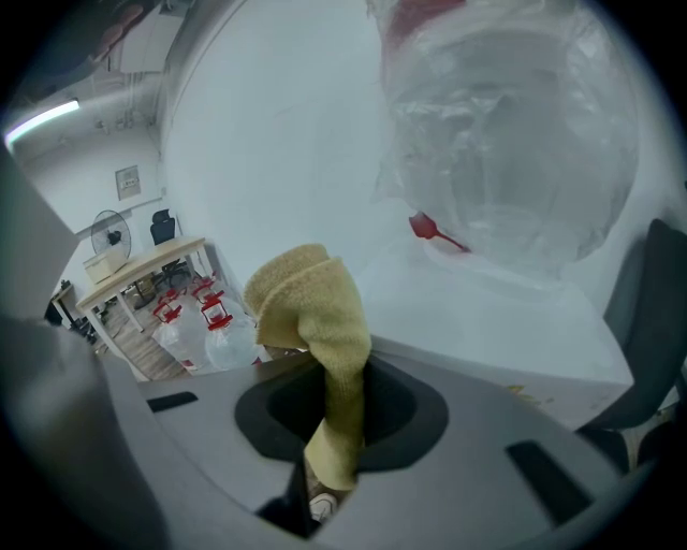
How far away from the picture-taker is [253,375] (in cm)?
6.4

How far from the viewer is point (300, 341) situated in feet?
0.31

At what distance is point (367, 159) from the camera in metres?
0.29

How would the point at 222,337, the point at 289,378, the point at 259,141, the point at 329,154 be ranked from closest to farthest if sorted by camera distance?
the point at 289,378 < the point at 329,154 < the point at 259,141 < the point at 222,337

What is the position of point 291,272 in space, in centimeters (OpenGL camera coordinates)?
(-3.1, 0.0, -9.0)

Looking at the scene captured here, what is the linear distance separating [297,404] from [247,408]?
3.1cm

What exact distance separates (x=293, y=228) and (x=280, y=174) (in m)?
0.17

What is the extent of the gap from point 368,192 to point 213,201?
94.3cm

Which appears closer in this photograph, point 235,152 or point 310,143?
point 310,143

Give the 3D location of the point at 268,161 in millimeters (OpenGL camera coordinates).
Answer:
(-242, 345, -425)

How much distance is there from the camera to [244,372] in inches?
2.56

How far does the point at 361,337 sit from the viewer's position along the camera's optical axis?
0.09 metres

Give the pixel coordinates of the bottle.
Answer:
(515, 140)

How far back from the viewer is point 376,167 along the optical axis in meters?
0.29

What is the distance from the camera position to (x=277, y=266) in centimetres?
8.9

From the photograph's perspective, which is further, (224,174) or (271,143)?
(224,174)

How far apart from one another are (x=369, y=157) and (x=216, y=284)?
3.754 ft

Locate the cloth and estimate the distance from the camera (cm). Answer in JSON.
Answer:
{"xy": [316, 313], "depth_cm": 8.3}

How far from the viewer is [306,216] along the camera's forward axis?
438 mm
